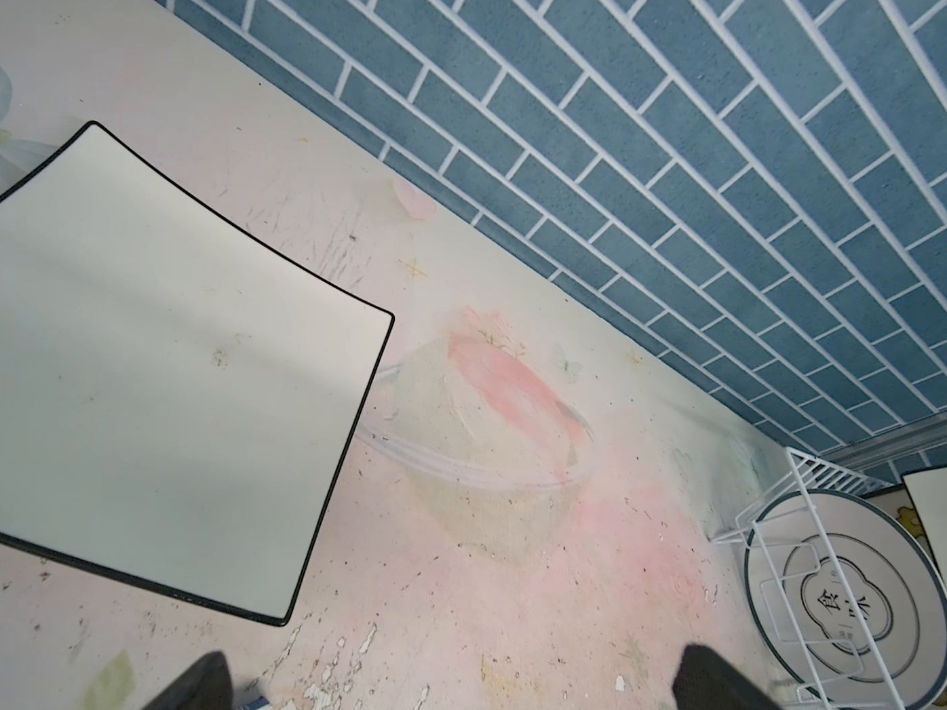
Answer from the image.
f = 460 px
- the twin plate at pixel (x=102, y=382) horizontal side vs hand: left
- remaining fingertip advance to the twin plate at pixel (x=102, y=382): 16.6 cm
